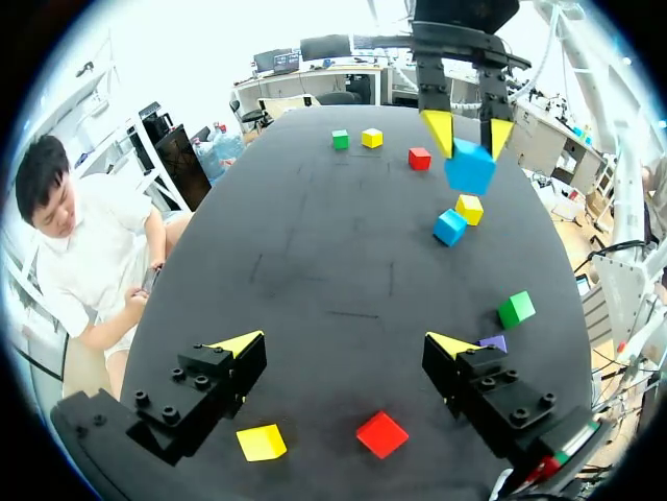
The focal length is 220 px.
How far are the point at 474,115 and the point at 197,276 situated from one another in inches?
119.89

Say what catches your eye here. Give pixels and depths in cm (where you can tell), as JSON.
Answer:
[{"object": "red cube", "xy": [383, 432], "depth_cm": 12.8}, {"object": "yellow cube", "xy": [262, 442]}]

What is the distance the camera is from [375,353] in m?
0.194

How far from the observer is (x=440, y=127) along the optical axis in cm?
12.4

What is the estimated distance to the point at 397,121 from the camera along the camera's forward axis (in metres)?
0.502

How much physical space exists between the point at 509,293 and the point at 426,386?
15.4cm

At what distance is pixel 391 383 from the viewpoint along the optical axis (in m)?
0.175

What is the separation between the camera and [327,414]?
0.529 ft

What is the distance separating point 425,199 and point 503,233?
135 mm

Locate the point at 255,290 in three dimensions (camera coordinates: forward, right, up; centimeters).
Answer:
(24.0, -10.3, -4.1)

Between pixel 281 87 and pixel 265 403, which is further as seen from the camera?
pixel 281 87

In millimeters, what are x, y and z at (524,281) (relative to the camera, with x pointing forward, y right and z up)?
(219, 243, -35)

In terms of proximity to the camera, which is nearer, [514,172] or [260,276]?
[260,276]

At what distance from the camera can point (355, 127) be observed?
48.1 cm

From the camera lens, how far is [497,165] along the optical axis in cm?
37.5

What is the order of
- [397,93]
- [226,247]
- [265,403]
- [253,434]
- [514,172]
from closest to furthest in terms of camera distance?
[253,434] → [265,403] → [226,247] → [514,172] → [397,93]

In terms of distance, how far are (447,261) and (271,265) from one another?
8.49 inches

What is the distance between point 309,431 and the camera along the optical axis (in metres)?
0.151
